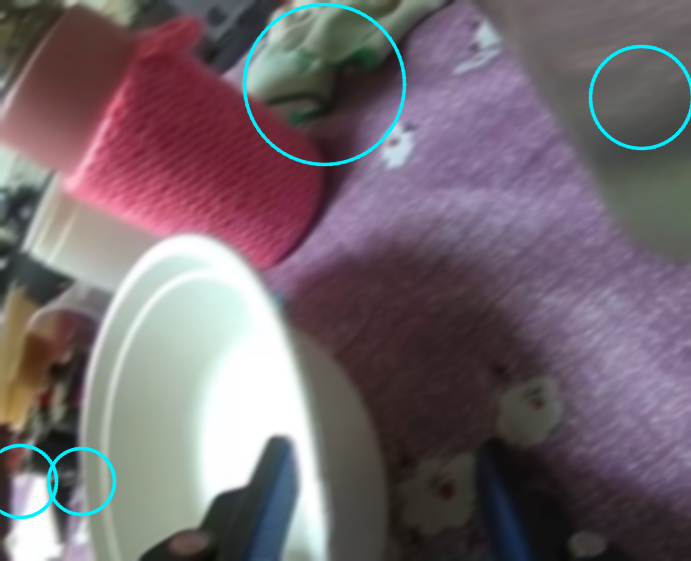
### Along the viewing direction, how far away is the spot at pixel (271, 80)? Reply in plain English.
Looking through the camera, the spot at pixel (271, 80) is about 11 inches away.

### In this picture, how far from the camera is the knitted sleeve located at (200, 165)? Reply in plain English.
The range from the camera to the knitted sleeve located at (200, 165) is 7 inches.

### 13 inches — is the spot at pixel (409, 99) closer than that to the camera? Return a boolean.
True

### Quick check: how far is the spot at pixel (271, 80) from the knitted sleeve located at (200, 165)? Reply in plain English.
As the crow flies, the spot at pixel (271, 80) to the knitted sleeve located at (200, 165) is 4 inches.

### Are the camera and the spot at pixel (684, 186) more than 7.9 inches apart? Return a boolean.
False

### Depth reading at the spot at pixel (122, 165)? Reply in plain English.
Looking through the camera, the spot at pixel (122, 165) is about 7 inches away.

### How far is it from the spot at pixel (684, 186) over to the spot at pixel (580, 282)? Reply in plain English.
From the spot at pixel (684, 186) to the spot at pixel (580, 282) it is 2 inches.

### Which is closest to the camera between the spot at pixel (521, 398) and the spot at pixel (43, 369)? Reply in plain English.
Of the spot at pixel (43, 369) and the spot at pixel (521, 398), the one nearer the lens is the spot at pixel (521, 398).

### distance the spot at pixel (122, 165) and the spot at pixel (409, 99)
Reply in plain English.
The vector from the spot at pixel (122, 165) to the spot at pixel (409, 99) has a length of 5 inches.

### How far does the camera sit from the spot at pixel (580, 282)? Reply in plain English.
The spot at pixel (580, 282) sits 5 inches from the camera.

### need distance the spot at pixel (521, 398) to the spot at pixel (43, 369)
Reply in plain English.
Straight-line distance, the spot at pixel (521, 398) to the spot at pixel (43, 369): 11 inches.

